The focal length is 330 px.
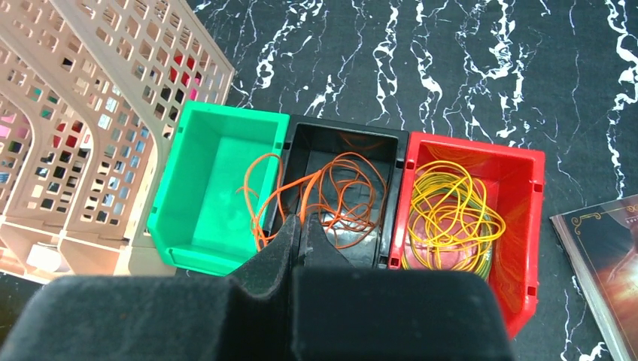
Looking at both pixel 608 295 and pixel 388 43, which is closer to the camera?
pixel 608 295

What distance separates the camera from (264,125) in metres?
0.351

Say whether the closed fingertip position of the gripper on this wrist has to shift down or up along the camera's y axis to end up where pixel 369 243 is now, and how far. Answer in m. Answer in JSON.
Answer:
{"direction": "down", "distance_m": 0.049}

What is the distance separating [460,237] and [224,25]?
42.7 cm

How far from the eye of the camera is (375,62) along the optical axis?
1.385 feet

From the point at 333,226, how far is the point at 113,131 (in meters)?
0.279

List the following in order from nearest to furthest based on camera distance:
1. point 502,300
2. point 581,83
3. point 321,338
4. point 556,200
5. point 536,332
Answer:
point 321,338
point 502,300
point 536,332
point 556,200
point 581,83

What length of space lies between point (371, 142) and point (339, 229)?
0.107 meters

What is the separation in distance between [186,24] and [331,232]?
272 millimetres

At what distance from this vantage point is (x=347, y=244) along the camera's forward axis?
0.368 meters

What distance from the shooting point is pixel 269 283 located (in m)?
0.073

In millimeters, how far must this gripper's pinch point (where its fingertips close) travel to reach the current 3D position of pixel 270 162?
186

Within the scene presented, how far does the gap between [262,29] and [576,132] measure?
0.416m

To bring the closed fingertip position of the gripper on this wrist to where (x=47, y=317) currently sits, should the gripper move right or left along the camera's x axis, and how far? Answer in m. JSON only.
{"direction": "left", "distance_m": 0.018}

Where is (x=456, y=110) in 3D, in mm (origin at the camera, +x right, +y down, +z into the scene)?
(164, -88, 391)

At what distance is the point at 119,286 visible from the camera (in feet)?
0.107

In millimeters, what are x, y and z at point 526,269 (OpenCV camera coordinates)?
(173, 72, 271)

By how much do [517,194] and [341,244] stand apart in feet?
0.605

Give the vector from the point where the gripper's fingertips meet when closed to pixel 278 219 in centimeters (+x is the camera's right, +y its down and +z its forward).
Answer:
(-3.2, 1.7, 17.3)

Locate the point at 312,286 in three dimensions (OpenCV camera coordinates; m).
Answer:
(-0.001, 0.010, 0.033)

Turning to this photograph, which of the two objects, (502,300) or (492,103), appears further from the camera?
(492,103)

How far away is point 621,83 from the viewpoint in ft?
1.209

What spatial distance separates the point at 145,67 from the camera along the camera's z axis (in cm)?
29.5

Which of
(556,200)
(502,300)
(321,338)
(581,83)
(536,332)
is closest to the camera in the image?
(321,338)

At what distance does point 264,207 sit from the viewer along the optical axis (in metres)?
0.311

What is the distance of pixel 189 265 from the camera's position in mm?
360

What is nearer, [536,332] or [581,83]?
[536,332]
